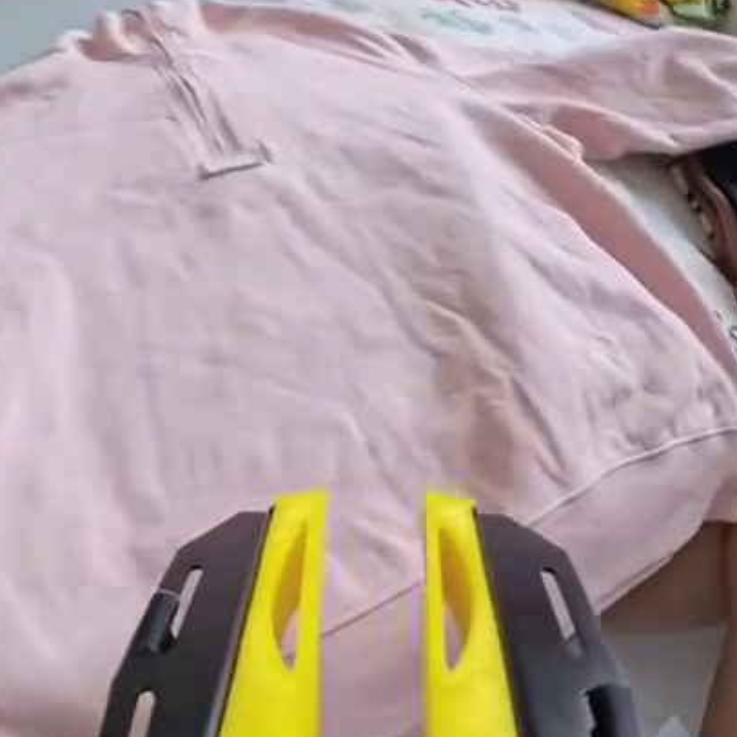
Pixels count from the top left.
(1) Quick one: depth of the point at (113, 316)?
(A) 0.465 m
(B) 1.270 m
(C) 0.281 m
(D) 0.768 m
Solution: C
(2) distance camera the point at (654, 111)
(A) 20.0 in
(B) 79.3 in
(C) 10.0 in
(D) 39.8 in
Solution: A
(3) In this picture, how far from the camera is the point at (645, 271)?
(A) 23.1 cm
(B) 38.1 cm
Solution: B
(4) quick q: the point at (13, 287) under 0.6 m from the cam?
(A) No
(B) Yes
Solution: B
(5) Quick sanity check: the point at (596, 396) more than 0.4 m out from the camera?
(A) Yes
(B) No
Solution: B
